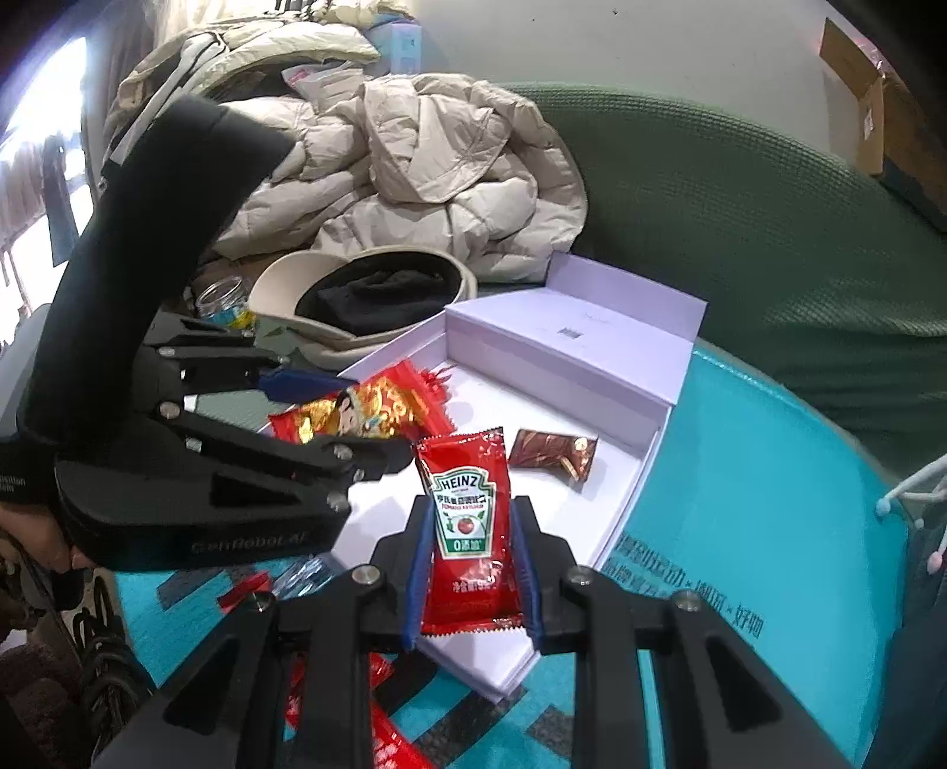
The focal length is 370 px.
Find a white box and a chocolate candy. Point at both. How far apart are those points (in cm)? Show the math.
White box: pixel (590, 354), depth ≈ 28.4 cm
Chocolate candy: pixel (534, 449), depth ≈ 27.0 cm
Offset across the image ≈ 9.1 cm
Depth offset = 28.4 - 27.0 = 1.4 cm
Distance = √(offset across the image² + depth offset²) = √(9.1² + 1.4²) = 9.2 cm
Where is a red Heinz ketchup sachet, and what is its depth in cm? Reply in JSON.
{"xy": [472, 591], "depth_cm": 10.7}
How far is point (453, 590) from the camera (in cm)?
10.7
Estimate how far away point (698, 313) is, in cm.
37.8
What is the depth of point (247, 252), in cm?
44.6
